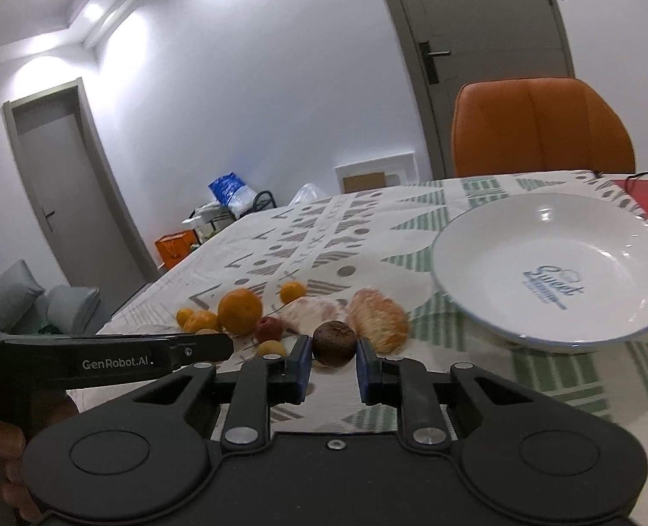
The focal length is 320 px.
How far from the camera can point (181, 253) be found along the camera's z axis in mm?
2425

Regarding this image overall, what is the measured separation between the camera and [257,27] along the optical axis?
57.79 inches

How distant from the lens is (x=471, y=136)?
0.59 m

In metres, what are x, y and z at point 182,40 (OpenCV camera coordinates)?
(-0.975, -1.502, 1.626)

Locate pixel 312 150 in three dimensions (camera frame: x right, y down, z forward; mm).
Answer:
(-71, -657, 1790)

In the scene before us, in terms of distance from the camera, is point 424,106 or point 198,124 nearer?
point 424,106

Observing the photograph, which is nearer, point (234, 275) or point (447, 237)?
point (447, 237)

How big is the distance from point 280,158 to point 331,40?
78.5 centimetres

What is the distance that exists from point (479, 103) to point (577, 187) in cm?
37.2

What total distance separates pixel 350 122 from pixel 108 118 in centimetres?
213.5

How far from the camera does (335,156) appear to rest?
1761 millimetres

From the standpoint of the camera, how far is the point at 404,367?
93mm

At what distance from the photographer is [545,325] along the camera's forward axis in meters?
0.17

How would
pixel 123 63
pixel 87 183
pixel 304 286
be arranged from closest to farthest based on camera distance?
pixel 304 286 → pixel 123 63 → pixel 87 183

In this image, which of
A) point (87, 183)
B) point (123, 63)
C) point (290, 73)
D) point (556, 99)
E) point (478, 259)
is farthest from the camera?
point (87, 183)

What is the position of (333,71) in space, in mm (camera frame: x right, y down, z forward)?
(44, -1030, 1502)

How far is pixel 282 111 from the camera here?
1.72m

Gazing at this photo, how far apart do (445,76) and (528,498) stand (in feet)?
5.61

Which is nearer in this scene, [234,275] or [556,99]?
[234,275]

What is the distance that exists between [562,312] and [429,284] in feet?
0.38

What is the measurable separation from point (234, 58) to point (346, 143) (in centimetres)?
89.9

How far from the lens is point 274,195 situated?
2.03 m

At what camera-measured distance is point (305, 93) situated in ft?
5.31
